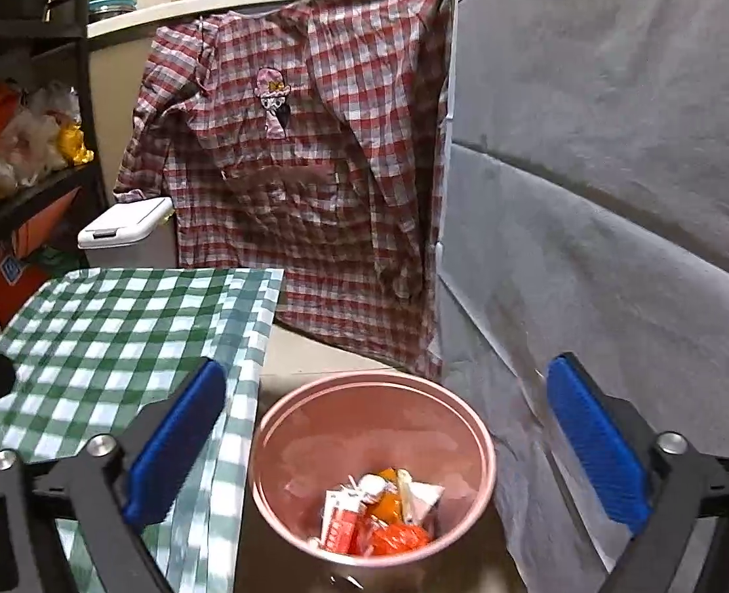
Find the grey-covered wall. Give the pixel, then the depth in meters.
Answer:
(680, 215), 0.139 meters

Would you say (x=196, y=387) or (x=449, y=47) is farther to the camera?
(x=449, y=47)

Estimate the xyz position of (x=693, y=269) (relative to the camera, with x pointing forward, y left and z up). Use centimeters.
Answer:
(13.4, -14.5, 0.7)

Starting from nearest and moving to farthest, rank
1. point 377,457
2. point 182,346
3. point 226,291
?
point 182,346 < point 377,457 < point 226,291

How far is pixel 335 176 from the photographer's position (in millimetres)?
729

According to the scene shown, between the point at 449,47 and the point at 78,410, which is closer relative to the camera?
the point at 78,410

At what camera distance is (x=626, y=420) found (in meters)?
0.080

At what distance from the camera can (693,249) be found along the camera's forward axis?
5.26 inches

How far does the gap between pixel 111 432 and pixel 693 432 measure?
0.479m

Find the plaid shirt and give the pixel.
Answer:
(306,136)

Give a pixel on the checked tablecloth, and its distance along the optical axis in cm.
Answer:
(122, 320), 52.1 cm

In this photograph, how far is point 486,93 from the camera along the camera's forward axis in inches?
14.37

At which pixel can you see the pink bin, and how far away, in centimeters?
[280,451], 43.9 centimeters

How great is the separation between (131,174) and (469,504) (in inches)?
39.11

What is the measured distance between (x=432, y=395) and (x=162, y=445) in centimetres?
41.2

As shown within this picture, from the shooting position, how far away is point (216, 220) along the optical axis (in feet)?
3.152

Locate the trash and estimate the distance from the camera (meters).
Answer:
(378, 517), 0.506 meters

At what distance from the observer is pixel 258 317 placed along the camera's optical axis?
1.768 feet

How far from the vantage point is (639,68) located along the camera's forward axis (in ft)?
0.470

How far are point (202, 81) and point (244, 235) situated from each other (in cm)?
39.2

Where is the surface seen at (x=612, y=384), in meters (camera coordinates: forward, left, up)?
(0.204, -0.146, -0.057)

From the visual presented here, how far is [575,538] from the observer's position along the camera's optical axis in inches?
8.94
